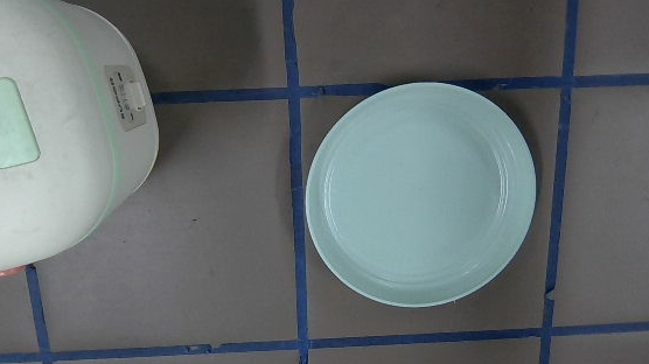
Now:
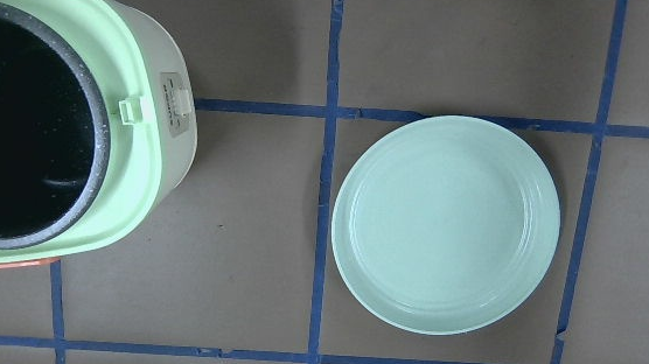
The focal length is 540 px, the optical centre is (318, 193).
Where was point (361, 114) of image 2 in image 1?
[324, 92]
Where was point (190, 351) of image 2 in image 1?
[179, 350]
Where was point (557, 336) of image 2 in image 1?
[546, 296]
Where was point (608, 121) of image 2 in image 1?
[575, 73]
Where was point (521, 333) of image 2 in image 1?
[509, 296]
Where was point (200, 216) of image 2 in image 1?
[172, 212]
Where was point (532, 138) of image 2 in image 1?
[500, 98]
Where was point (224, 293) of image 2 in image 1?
[206, 288]
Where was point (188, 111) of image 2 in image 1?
[143, 104]
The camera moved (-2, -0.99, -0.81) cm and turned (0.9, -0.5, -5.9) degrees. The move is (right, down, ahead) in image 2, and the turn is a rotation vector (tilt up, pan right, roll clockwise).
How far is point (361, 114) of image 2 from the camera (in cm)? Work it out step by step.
Match in image 1: (324, 92)
Lens distortion: small
Corrected for the turn = (324, 92) rotated by (-0.9, 0.5, 5.9) degrees = (339, 102)
Parallax in x = 339 - 361 = -22 px
Pixels from centre = 339 - 318 = 21 px
Depth = (focal length * move right - pixels from centre * move ahead) / parallax = (540 * (-2) - 21 * (-0.81)) / (-22) = (-1080 - (-17.01)) / (-22) = -1062.99 / (-22) = 48.3 cm
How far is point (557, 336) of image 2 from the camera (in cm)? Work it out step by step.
Match in image 1: (546, 296)
Lens distortion: small
Corrected for the turn = (546, 296) rotated by (-0.9, 0.5, 5.9) degrees = (540, 329)
Parallax in x = 540 - 557 = -17 px
Pixels from centre = 540 - 318 = 222 px
Depth = (focal length * move right - pixels from centre * move ahead) / parallax = (540 * (-2) - 222 * (-0.81)) / (-17) = (-1080 - (-179.82)) / (-17) = -900.18 / (-17) = 53.0 cm
